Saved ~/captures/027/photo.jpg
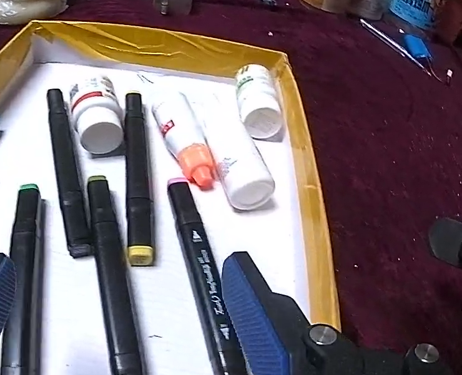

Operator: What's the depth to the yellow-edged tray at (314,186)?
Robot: The camera is 0.217 m from the yellow-edged tray at (314,186).
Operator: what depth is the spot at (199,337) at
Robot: Somewhere near 0.181 m.
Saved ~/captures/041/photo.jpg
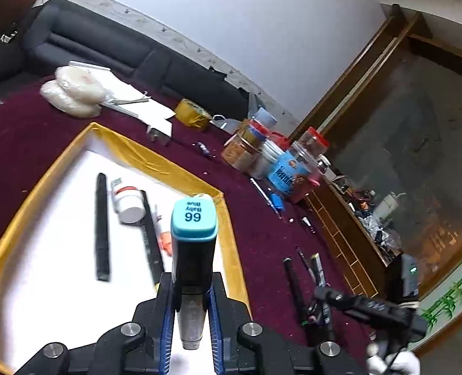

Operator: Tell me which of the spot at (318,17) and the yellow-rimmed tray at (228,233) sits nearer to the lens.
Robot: The yellow-rimmed tray at (228,233), I think.
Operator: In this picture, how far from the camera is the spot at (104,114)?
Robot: Maybe 0.439 m.
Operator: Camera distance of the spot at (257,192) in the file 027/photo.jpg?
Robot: It's about 0.234 m away.
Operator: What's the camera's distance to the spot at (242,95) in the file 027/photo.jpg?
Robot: 0.286 m.
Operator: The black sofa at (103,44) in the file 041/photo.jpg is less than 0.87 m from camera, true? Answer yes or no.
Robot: No.
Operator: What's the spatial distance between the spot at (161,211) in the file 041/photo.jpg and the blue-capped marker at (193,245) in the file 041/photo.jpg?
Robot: It's about 0.253 m.
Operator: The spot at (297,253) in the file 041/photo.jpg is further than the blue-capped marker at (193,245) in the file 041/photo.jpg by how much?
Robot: The gap is 0.489 m.
